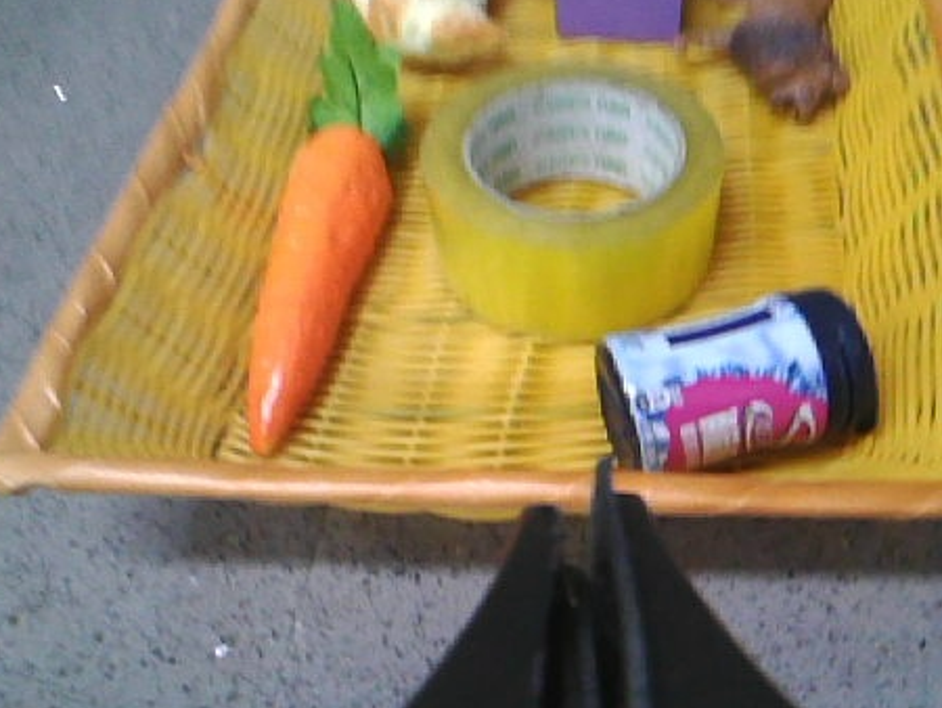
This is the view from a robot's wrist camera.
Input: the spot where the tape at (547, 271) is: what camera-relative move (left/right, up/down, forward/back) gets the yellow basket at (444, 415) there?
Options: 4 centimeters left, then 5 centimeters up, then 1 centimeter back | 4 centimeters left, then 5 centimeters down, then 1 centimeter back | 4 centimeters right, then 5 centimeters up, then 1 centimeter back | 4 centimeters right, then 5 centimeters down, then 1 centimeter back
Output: 4 centimeters right, then 5 centimeters up, then 1 centimeter back
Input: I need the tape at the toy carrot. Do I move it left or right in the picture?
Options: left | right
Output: left
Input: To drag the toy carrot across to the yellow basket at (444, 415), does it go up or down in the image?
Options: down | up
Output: down
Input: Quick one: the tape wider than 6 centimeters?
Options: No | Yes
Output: Yes
